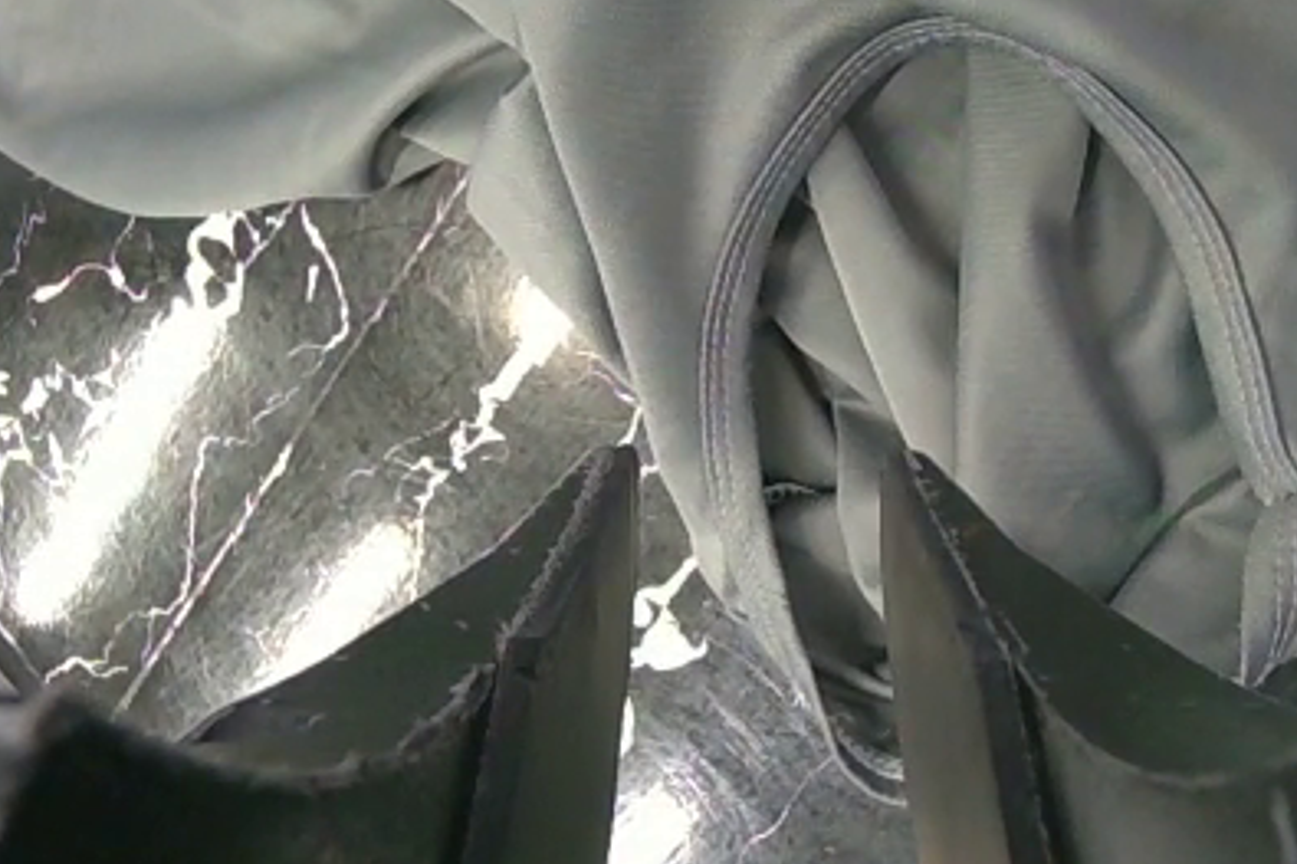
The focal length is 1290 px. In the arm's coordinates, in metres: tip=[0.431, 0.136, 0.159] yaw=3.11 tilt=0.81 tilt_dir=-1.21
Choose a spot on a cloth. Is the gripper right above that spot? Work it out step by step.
Cloth: at (1141, 14)
Going straight down, the gripper lands at: (984, 328)
Error right in the image ~ 0.027 m
Error up in the image ~ 0.063 m
Image right, in the arm's axes = (cos(yaw), sin(yaw)) = (cos(3.11), sin(3.11)) = (-1.000, 0.032)
Image up, in the arm's axes = (-sin(yaw), cos(yaw)) = (-0.032, -1.000)
Move = error right * image right + error up * image up = 0.027 * (-1.000, 0.032) + 0.063 * (-0.032, -1.000) = (-0.029, -0.062) m
New position = tip + move = (0.431, 0.136) + (-0.029, -0.062) = (0.402, 0.074) m
Length of the move = sqrt((-0.029)**2 + (-0.062)**2) = 0.068 m
Lined up (within 0.02 m)? 0.068 >= 0.02, so no
